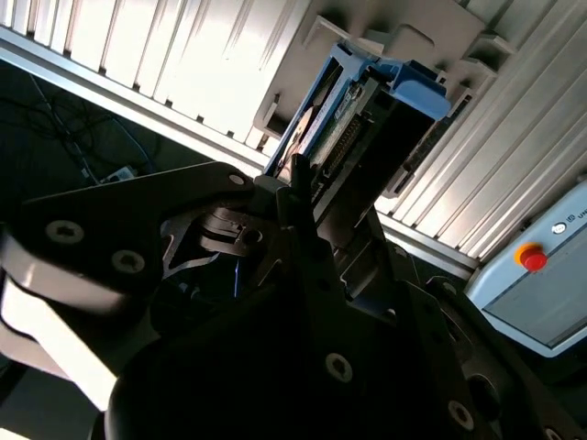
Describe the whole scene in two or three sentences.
A black robotic gripper reaches over a ribbed metal work surface towards a dark rectangular device with blue rails, near a grey moulded fixture plate. A light blue control panel with a red push button on a yellow base is at the right. Some cables are visible in the dark area at the left.
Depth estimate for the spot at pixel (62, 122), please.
Roughly 1276 mm
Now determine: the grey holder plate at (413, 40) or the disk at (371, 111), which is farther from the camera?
The grey holder plate
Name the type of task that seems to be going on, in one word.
Handling
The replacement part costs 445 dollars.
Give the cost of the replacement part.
445 dollars
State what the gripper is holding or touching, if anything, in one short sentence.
The gripper appears to be holding a dark rectangular device with blue rails.
